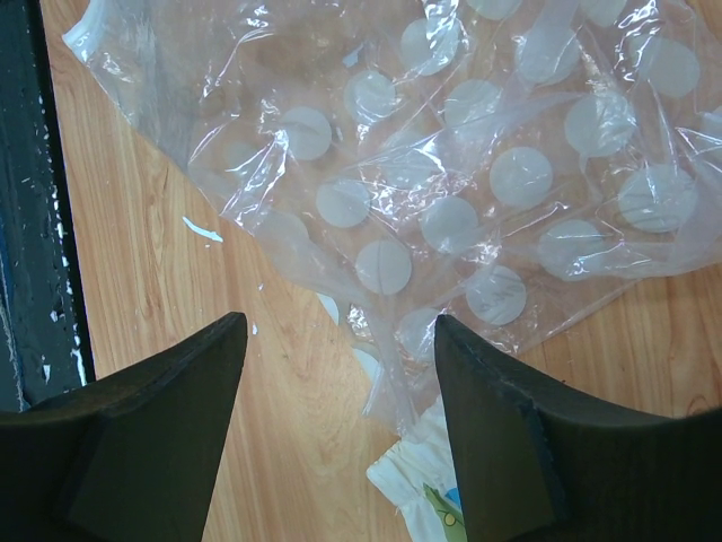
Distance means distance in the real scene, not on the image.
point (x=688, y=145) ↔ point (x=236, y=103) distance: 23.7 cm.
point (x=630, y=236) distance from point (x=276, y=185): 18.6 cm.
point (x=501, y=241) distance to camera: 21.9 cm.
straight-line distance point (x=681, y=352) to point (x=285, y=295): 20.1 cm.
